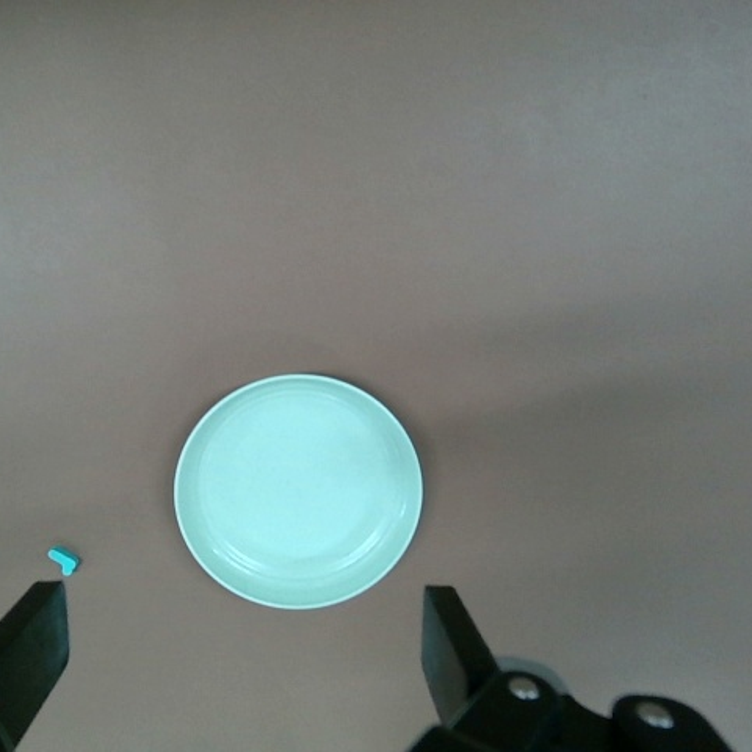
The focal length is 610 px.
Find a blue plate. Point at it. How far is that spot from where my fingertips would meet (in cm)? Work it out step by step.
Where the fingertips would meet: pixel (250, 599), depth ≈ 16.4 cm
Blue plate: pixel (298, 477), depth ≈ 50.3 cm
Ahead = object depth - fingertip depth = 50.3 - 16.4 = 33.9 cm
Right of the fingertips ≈ 1.7 cm
Down from the fingertips ≈ 2.2 cm
Straight-line distance = √(ahead² + right² + down²) = √(33.9² + 1.7² + 2.2²) = 34.0 cm
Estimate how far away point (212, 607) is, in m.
0.53
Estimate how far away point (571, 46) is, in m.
0.45
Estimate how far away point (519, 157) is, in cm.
45.9
